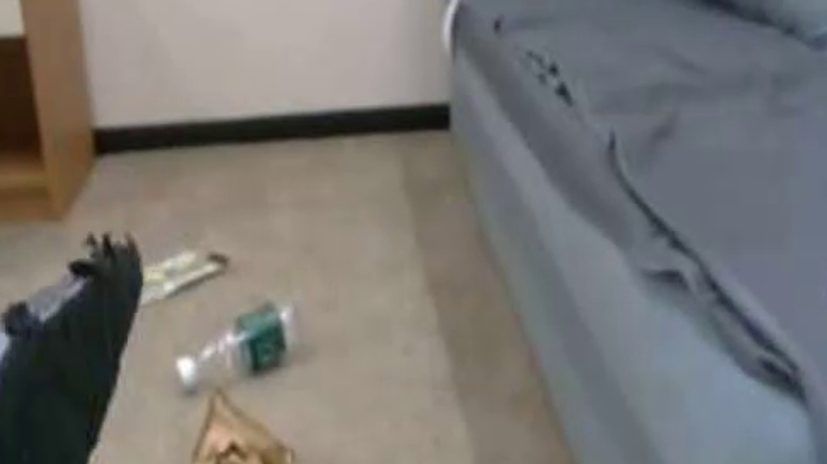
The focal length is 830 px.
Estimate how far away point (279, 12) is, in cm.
186.1
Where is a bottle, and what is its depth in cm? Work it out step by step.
Pixel: (257, 345)
Endpoints: (181, 380), (295, 323)
Apparent size = √((295 − 181)² + (380 − 323)²) = 127 px
Real size ≈ 16.8 cm
Depth = focal length × real size / apparent size = 830 × 16.8 / 127 = 109.8 cm
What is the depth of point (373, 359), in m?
1.20
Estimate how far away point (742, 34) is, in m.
1.20
